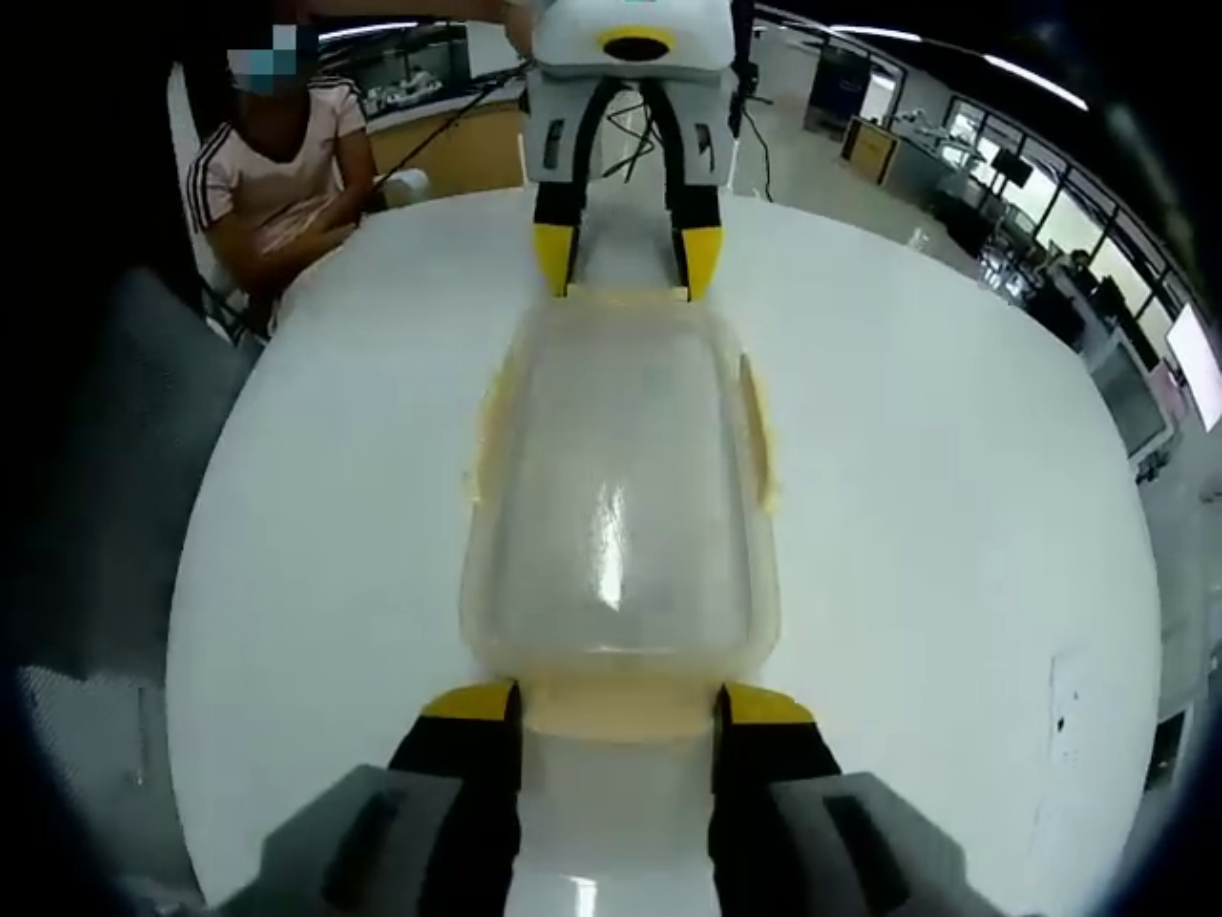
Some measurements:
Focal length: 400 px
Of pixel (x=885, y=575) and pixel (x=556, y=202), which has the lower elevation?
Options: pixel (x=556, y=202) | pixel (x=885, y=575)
pixel (x=885, y=575)
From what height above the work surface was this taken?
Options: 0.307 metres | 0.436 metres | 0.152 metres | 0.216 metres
0.152 metres
